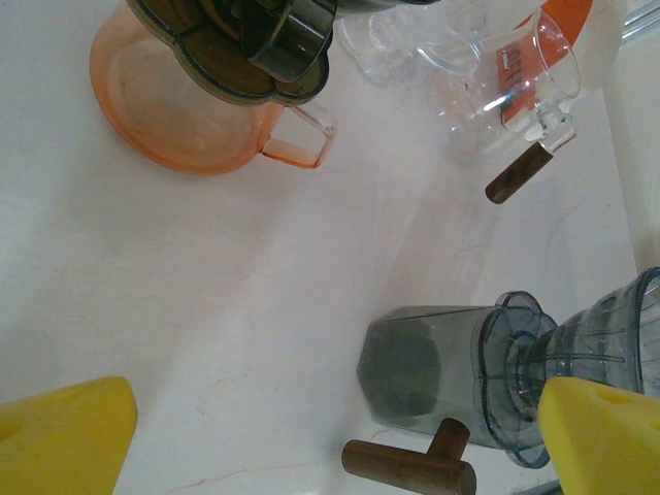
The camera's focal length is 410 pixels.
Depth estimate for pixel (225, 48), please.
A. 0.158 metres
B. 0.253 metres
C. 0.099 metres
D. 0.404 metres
A. 0.158 metres
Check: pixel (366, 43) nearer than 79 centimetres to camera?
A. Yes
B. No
A. Yes
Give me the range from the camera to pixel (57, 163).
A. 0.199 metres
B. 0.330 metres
A. 0.199 metres
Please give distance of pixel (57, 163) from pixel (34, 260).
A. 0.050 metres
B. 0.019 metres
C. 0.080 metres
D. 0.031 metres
A. 0.050 metres
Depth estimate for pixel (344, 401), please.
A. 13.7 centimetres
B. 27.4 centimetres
B. 27.4 centimetres
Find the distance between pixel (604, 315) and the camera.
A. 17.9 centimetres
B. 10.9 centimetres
A. 17.9 centimetres
